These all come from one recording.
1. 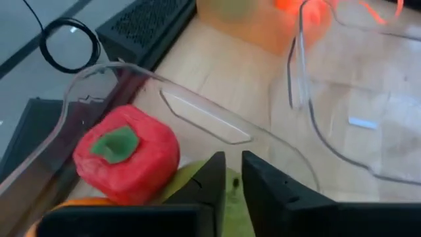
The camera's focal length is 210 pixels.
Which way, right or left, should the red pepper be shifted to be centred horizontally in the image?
Right.
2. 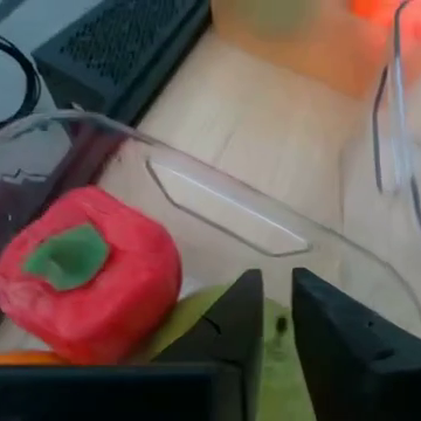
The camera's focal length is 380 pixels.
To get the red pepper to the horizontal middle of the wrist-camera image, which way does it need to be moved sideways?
Right.
